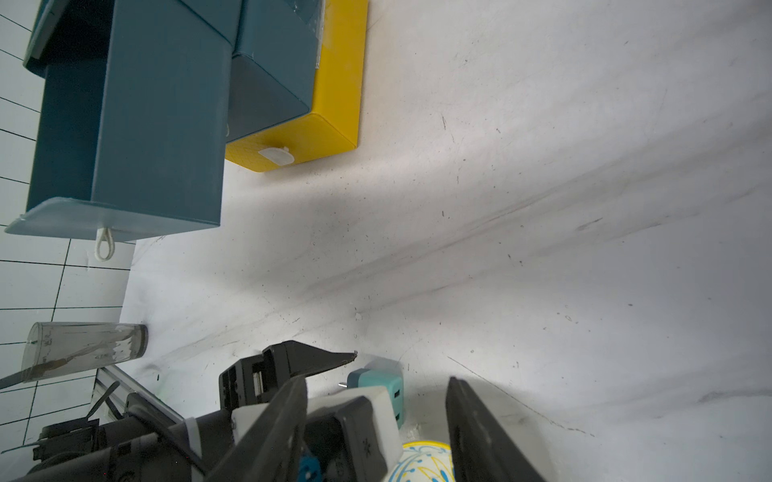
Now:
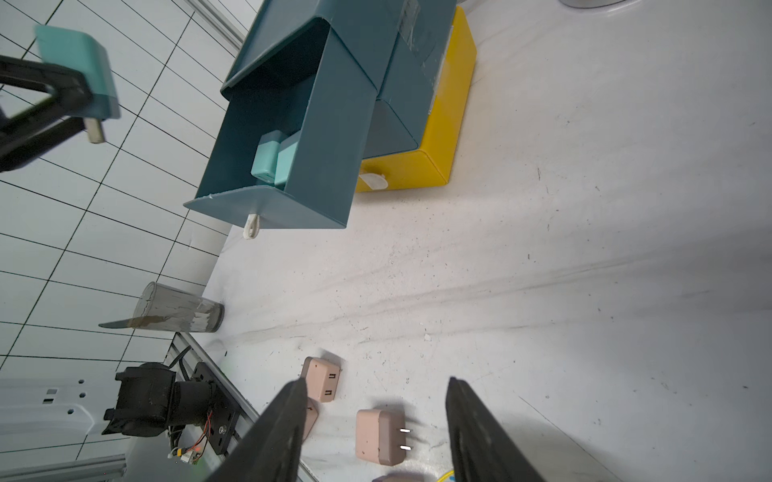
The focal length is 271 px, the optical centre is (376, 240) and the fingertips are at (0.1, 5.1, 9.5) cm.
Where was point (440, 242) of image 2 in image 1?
[358, 213]
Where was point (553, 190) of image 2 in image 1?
[459, 139]
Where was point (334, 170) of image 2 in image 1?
[181, 159]
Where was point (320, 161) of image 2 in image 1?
[156, 147]
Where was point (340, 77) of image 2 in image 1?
[162, 26]
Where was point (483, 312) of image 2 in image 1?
[407, 279]
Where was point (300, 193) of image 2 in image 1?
[124, 198]
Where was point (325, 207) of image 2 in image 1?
[176, 208]
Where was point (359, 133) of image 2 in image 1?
[214, 102]
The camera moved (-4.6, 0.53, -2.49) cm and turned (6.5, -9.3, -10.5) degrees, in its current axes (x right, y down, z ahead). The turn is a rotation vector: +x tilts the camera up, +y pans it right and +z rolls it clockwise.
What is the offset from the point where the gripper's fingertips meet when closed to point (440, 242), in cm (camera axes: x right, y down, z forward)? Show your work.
In image 1: (358, 213)
Lens distortion: small
With the camera's turn undone = (358, 213) rotated by (-6.5, 9.3, 10.5) degrees = (404, 245)
Disparity in x = 404 − 440 = -36 px
Pixels from centre = 404 − 376 = 28 px
Depth = (focal length × move right − pixels from centre × move ahead) / disparity = (271 × (-4.6) − 28 × (-2.49)) / (-36) = (-1246.6 − (-69.72)) / (-36) = -1176.88 / (-36) = 32.7 cm
Right of the camera = (x − centre x) × depth / focal length = (440 − 376) × 32.7 / 271 = 7.7 cm
Down from the camera = (y − centre y) × depth / focal length = (242 − 240) × 32.7 / 271 = 0.2 cm
Offset = (right, down, depth) − fingertips = (7.7, 0.2, 32.7) − (0.1, 5.1, 9.5) = (7.6, -4.9, 23.2) cm
Between the fingers? no
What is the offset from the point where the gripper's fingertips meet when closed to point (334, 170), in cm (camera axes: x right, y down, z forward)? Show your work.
In image 1: (181, 159)
Lens distortion: small
With the camera's turn undone = (181, 159) rotated by (-6.5, 9.3, 10.5) degrees = (258, 171)
Disparity in x = 258 − 334 = -76 px
Pixels from centre = 258 − 376 = -118 px
Depth = (focal length × move right − pixels from centre × move ahead) / disparity = (271 × (-4.6) − (-118) × (-2.49)) / (-76) = (-1246.6 − 293.82) / (-76) = -1540.42 / (-76) = 20.3 cm
Right of the camera ≈ -3.1 cm
Down from the camera ≈ -4.9 cm
Offset = (right, down, depth) − fingertips = (-3.1, -4.9, 20.3) − (0.1, 5.1, 9.5) = (-3.2, -10.0, 10.8) cm
Between the fingers? no
